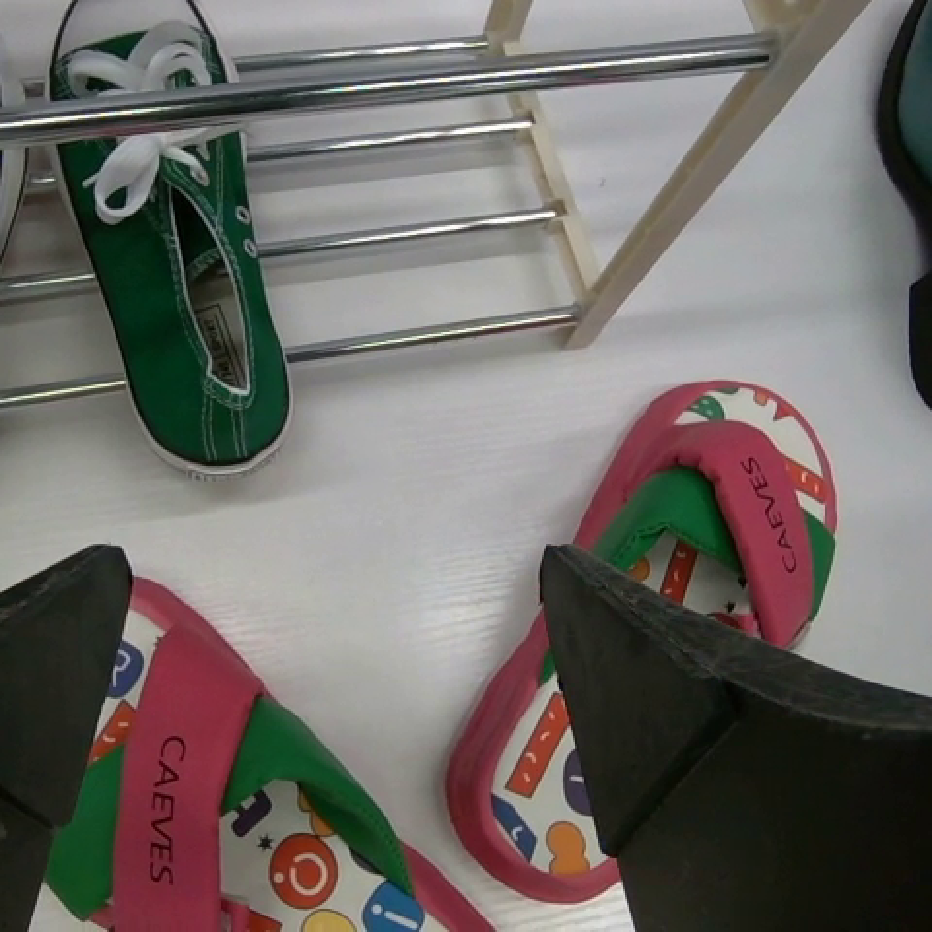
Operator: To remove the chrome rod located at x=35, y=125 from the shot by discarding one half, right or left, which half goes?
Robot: left
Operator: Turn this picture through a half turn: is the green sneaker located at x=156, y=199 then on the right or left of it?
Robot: right
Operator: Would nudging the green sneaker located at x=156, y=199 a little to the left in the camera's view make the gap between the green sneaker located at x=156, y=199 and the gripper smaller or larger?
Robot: larger
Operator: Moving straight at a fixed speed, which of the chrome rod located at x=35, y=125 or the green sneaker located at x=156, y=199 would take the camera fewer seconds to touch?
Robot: the chrome rod
